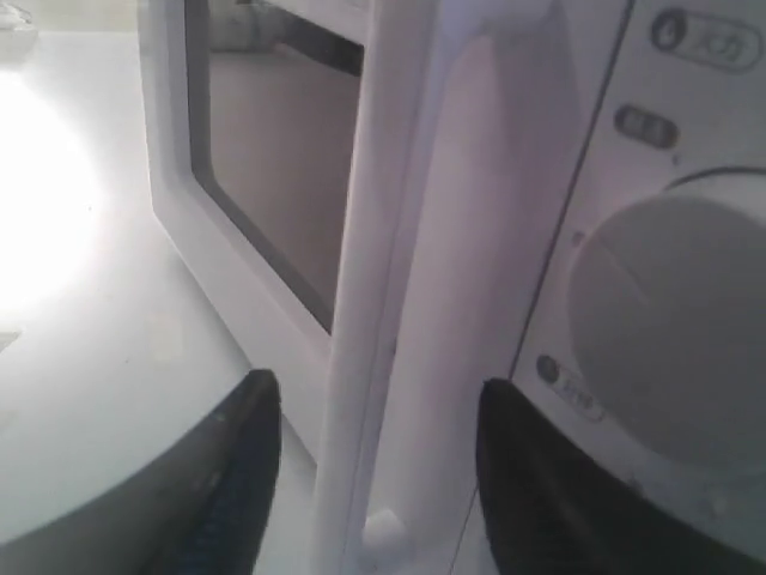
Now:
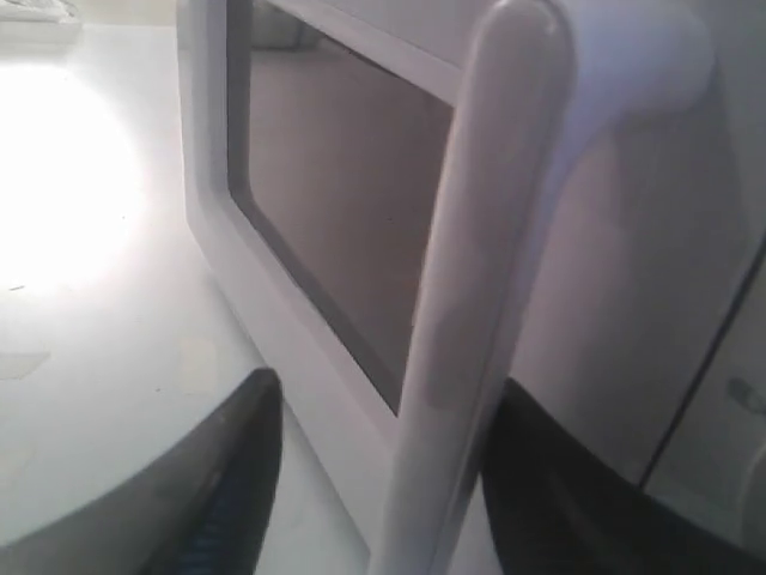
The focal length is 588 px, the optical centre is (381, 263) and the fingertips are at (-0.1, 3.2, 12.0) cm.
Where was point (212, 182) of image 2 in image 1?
[176, 167]
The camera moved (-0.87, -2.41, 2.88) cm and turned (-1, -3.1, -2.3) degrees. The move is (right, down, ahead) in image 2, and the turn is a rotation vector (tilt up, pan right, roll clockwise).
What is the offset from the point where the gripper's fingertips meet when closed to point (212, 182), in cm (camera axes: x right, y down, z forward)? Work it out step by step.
In image 1: (176, 167)
Lens distortion: small
Without the rotation = (176, 167) rotated by (1, 3.1, 2.3) degrees = (215, 151)
Disparity in y = 151 - 182 = -31 px
Pixels from centre = 151 - 263 = -112 px
Depth = (focal length * move down - pixels from centre * move ahead) / disparity = (588 * (-2.41) - (-112) * 2.88) / (-31) = (-1417.08 - (-322.56)) / (-31) = -1094.52 / (-31) = 35.3 cm
Right of the camera = (x - centre x) * depth / focal length = (212 - 381) * 35.3 / 588 = -10.1 cm
Down from the camera = (y - centre y) * depth / focal length = (182 - 263) * 35.3 / 588 = -4.9 cm
Offset = (right, down, depth) - fingertips = (-10.1, -4.9, 35.3) - (-0.1, 3.2, 12.0) = (-10.0, -8.1, 23.3) cm
Between the fingers? no
